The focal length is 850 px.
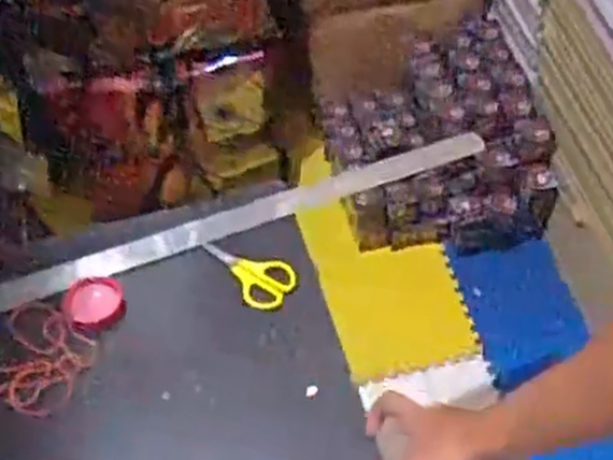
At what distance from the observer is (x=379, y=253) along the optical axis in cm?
171.7

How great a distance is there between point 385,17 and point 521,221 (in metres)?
0.505

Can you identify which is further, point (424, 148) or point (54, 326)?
point (424, 148)

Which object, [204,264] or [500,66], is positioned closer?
[204,264]

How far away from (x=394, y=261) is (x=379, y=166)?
0.195 metres

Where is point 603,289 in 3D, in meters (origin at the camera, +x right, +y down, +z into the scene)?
(0.537, 0.107, 1.491)

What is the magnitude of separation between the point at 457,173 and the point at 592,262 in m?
0.301

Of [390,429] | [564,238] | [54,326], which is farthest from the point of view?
[564,238]

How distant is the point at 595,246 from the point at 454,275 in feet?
0.983

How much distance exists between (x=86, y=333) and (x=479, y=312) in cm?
100.9

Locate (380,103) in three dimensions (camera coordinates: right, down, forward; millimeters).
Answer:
(148, -250, 1691)

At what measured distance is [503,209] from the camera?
5.260ft

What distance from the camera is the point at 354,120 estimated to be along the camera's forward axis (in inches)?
67.58

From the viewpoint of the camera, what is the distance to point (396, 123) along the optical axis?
1.684 meters

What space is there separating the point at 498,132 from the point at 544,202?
0.162 m

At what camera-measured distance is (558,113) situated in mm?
1474

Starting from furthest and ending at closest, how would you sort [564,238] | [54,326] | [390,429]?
[564,238] → [54,326] → [390,429]

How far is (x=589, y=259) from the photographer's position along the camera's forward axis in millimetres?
1513

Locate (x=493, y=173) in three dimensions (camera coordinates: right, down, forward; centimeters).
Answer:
(35.0, -10.6, 157.3)

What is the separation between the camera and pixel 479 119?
1.558 metres

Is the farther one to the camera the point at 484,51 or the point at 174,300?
the point at 484,51

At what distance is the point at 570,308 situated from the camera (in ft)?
5.216

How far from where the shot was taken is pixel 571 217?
1.527 m
